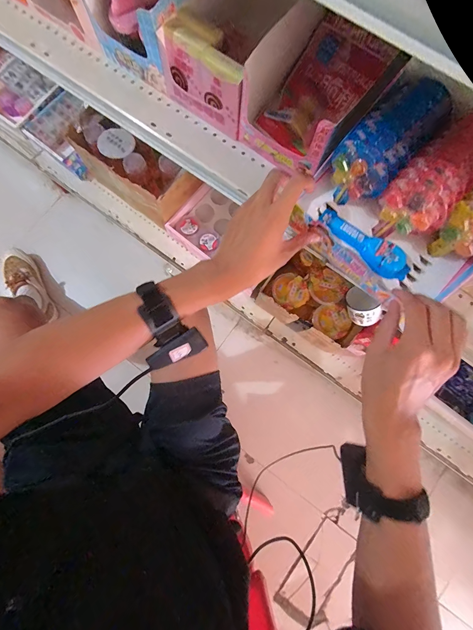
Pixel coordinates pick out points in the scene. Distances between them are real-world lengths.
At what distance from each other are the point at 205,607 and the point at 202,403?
263mm

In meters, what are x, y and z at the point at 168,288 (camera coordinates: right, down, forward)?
(-0.076, -0.029, 0.323)

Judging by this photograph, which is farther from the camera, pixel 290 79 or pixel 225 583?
pixel 290 79

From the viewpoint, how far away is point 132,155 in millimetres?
696

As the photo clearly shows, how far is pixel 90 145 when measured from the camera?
27.91 inches

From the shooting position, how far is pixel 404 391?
30.0cm

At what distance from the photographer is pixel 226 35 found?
449 mm

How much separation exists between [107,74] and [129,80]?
0.176 feet

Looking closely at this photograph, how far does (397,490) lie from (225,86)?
19.99 inches

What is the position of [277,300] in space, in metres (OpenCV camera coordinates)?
(0.102, -0.037, 0.727)

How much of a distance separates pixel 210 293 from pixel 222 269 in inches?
1.23

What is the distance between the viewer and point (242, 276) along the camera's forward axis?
342 mm

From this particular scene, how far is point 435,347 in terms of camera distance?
284mm

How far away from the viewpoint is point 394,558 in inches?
12.04

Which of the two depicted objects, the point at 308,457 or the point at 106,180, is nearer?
the point at 106,180

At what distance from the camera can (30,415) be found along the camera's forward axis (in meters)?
0.283

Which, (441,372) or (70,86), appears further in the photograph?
(70,86)

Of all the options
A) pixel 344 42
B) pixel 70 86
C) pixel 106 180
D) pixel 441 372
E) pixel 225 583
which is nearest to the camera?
pixel 441 372

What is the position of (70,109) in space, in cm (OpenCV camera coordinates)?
(-50.9, -63.0, 87.7)

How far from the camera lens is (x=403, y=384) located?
29.9 cm

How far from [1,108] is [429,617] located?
1.432 metres

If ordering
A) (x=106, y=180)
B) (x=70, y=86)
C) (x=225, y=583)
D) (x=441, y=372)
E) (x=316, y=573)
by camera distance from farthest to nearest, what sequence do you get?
(x=316, y=573), (x=106, y=180), (x=70, y=86), (x=225, y=583), (x=441, y=372)

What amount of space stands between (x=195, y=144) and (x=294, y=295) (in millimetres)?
411
